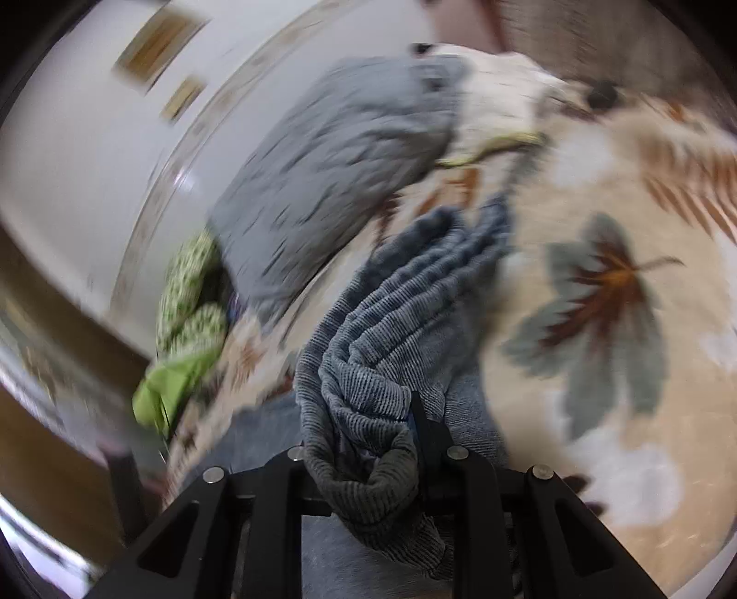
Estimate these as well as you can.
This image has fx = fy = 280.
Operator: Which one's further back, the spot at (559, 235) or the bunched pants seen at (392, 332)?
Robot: The spot at (559, 235) is further.
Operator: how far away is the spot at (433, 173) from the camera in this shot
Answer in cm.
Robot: About 40.8 centimetres from the camera.
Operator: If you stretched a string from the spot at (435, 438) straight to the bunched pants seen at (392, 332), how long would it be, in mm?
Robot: 68 millimetres
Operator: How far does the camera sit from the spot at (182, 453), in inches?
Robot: The camera is 21.5 inches from the spot at (182, 453).
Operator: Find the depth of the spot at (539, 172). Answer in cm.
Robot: The depth is 22.7 centimetres.
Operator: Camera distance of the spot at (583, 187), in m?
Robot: It's roughly 0.175 metres from the lens.
